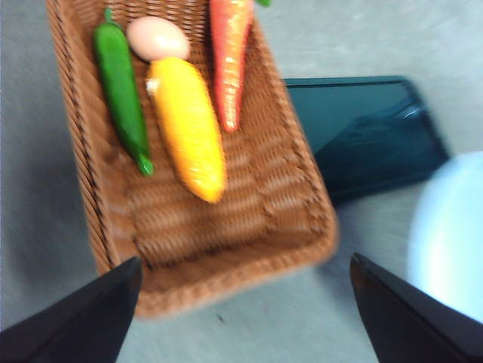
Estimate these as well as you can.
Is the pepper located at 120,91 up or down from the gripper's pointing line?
up

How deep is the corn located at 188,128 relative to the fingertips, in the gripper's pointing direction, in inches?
7.4

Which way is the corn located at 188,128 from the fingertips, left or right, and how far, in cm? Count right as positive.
-5.2

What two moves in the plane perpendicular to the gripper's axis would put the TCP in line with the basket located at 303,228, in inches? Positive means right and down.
(2.0, 3.2)

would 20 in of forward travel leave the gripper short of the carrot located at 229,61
No.

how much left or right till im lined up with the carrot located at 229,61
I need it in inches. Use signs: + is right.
-0.8

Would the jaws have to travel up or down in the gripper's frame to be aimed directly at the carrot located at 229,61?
up

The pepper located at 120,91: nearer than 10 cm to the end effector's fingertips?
No.

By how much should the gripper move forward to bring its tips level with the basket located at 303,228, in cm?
17.9

